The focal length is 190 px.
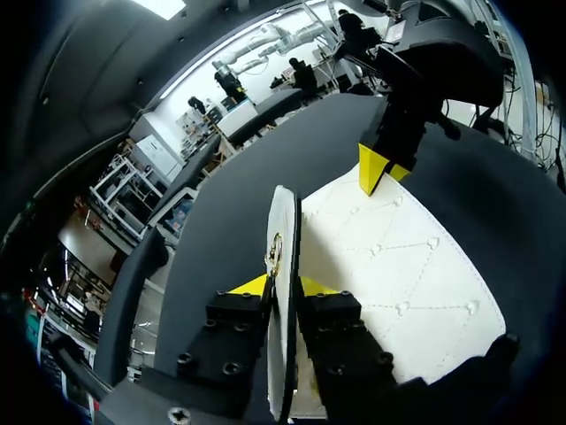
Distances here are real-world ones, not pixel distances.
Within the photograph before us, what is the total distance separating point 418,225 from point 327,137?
339mm

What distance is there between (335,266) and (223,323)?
95 millimetres

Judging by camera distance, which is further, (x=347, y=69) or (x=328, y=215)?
(x=347, y=69)

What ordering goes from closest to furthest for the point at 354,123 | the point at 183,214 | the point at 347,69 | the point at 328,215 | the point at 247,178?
the point at 328,215 < the point at 354,123 < the point at 247,178 < the point at 347,69 < the point at 183,214

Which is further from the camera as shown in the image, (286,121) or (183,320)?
(286,121)

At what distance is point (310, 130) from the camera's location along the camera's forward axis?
1.555 feet

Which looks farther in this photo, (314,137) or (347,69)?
(347,69)

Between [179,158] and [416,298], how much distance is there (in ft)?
17.634

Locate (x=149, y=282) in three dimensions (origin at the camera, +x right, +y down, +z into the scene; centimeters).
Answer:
(-112.1, 60.2, 120.3)

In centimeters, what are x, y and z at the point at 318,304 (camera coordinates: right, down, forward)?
(1.6, 4.3, 7.7)

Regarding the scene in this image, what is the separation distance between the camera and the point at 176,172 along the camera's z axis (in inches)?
159.70

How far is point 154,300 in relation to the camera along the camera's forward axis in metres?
1.775

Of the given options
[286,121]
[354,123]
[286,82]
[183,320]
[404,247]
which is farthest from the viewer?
[286,82]

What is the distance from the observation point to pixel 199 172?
149.9 centimetres

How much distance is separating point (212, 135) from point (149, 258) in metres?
4.542

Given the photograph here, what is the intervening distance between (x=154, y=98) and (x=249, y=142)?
497.2 cm

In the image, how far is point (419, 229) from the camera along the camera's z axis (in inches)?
3.83

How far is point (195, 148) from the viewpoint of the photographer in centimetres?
465.8

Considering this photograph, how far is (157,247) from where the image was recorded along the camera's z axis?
0.906m

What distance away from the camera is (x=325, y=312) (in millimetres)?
72

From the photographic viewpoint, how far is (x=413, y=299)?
0.253 feet

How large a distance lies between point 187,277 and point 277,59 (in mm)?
5341

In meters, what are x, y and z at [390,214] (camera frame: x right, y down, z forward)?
(0.080, 0.003, 0.123)
